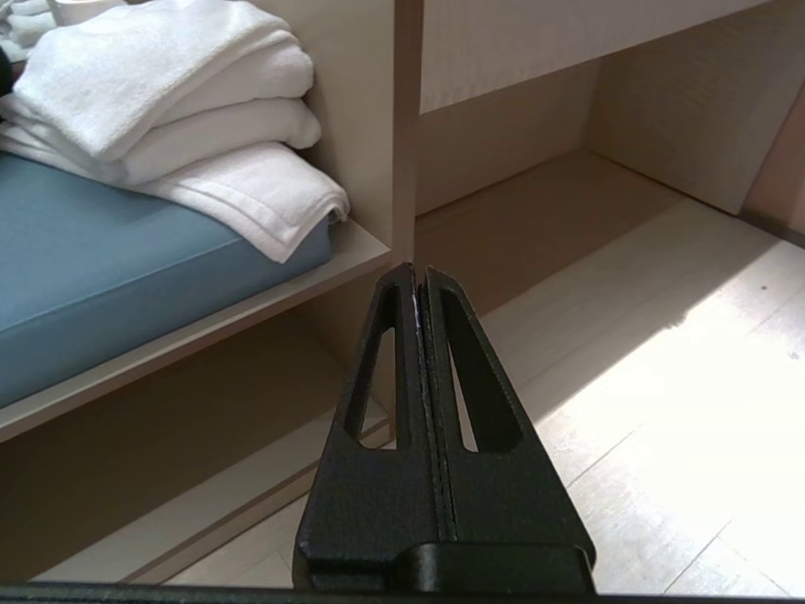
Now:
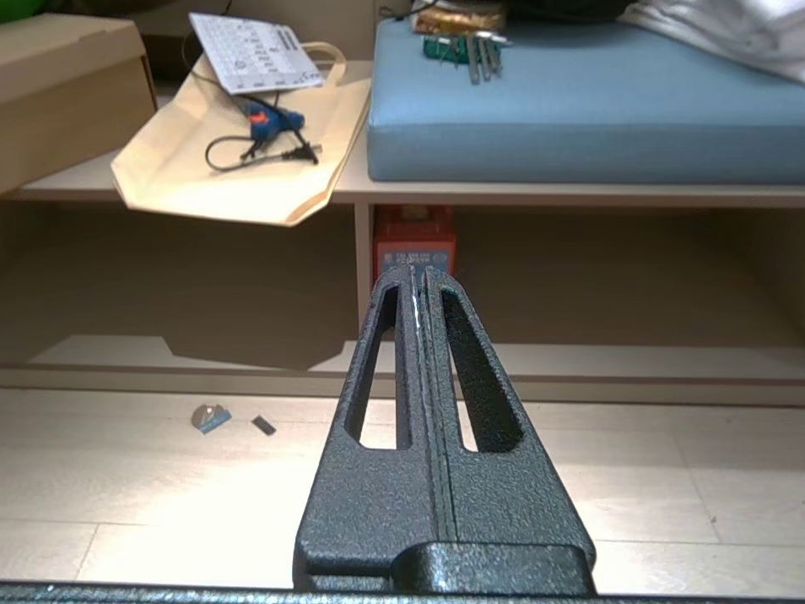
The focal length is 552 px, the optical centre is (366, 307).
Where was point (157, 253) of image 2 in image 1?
hidden
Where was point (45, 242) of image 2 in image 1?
hidden
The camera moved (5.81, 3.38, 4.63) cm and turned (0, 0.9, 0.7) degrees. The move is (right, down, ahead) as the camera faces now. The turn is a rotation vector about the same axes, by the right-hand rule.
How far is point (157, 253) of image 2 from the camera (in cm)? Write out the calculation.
In image 1: hidden, so can't triangulate
Depth by eye ≈ 114.5 cm
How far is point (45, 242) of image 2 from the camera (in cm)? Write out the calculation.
In image 1: hidden, so can't triangulate
Depth by eye ≈ 118.7 cm
